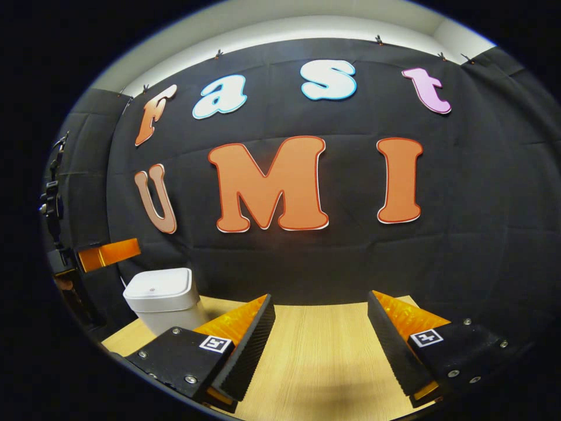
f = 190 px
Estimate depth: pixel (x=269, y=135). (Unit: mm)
about 524 mm
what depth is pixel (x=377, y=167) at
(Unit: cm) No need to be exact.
about 48 cm
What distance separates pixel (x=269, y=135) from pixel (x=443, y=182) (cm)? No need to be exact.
about 57 cm
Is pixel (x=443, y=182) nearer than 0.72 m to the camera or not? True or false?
true
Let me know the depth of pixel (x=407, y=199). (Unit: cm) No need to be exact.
about 47 cm
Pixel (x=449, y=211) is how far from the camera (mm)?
about 436 mm
